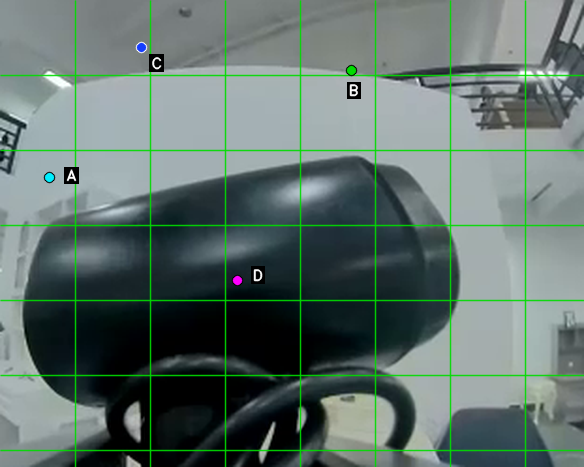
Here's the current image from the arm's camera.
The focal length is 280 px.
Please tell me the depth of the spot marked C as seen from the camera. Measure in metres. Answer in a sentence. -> The spot marked C sits about 3.61 m away.
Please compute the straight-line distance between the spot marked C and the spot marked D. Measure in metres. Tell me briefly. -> Just about 4.98 m.
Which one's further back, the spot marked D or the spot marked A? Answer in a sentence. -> The spot marked A is farther.
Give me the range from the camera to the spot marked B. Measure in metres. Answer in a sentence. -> It's 4.51 m away.
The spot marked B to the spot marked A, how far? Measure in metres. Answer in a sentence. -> My estimate is 4.45 m.
